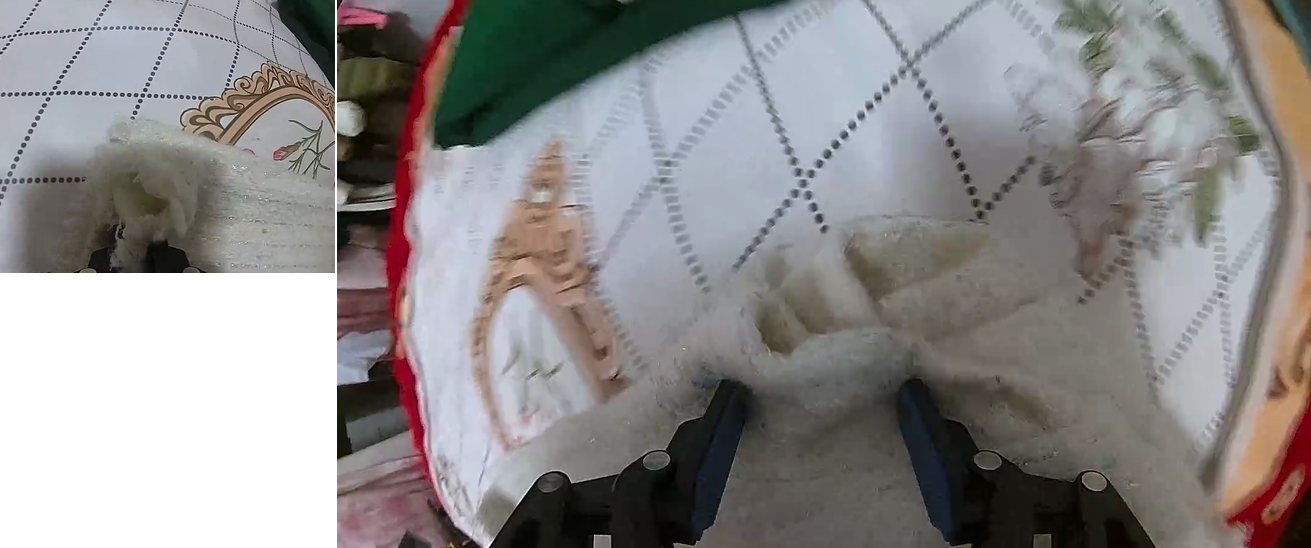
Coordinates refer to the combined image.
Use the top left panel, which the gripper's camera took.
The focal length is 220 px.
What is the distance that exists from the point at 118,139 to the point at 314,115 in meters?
0.207

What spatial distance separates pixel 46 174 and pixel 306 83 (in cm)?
26.9

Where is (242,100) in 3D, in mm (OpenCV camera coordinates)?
(58, -29, 162)

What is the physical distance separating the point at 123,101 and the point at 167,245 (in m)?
0.083

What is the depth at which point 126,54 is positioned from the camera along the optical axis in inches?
5.46

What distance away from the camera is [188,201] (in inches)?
4.50

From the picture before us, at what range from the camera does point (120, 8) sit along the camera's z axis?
0.495 ft

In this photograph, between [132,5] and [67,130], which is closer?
[67,130]

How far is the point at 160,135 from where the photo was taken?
125 millimetres

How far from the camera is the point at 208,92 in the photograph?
0.497ft

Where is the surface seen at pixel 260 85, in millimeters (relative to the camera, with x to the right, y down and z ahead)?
(82, -46, 176)

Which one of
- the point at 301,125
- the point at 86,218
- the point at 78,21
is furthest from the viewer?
the point at 301,125

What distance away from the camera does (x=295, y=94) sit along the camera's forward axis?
0.641 feet

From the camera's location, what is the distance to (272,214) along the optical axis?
0.426ft

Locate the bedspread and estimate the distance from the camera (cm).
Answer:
[47, 81], 11.5 cm

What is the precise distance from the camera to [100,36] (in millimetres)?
137

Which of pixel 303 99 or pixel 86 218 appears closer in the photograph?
pixel 86 218

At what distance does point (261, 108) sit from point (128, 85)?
107 millimetres
